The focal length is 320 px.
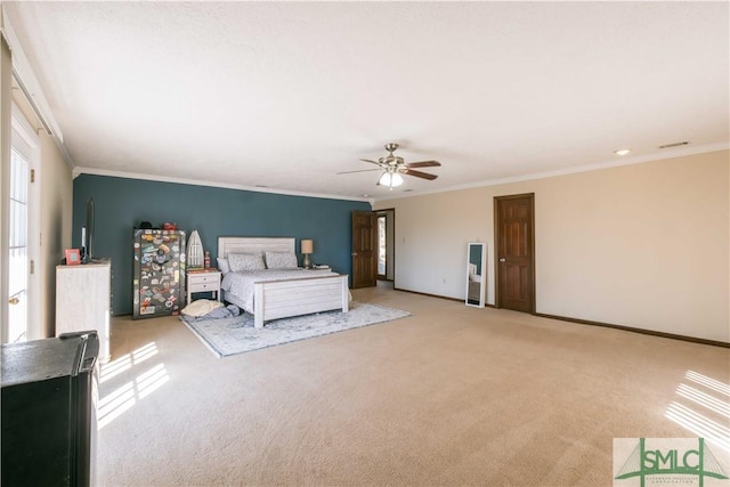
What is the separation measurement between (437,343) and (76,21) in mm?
4098

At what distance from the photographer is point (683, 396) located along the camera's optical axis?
8.82 ft

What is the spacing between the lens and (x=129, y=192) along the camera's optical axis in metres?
5.50

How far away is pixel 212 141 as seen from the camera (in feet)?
12.2

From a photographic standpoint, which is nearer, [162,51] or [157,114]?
[162,51]

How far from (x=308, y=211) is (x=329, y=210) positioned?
57cm

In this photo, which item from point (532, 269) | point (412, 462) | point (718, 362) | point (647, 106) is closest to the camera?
point (412, 462)

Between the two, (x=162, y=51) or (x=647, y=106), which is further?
(x=647, y=106)

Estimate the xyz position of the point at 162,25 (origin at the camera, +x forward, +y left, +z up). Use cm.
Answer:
(168, 105, 113)

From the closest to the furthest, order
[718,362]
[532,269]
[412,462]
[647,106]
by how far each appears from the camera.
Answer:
1. [412,462]
2. [647,106]
3. [718,362]
4. [532,269]

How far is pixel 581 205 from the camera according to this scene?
16.4 ft

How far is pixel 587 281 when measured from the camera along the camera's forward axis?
4953 millimetres

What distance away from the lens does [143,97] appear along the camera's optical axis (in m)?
2.53

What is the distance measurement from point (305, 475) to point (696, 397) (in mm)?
3189

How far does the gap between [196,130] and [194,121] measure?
0.92 ft

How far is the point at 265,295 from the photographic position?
480cm

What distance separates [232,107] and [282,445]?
2607 mm

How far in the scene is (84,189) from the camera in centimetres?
517

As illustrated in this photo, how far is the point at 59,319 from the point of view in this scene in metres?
3.17

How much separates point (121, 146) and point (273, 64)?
116 inches

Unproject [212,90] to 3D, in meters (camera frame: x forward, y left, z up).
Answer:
(2.43, 1.14, 1.15)

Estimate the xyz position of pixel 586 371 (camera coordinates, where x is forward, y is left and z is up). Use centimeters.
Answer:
(320, -219, -126)
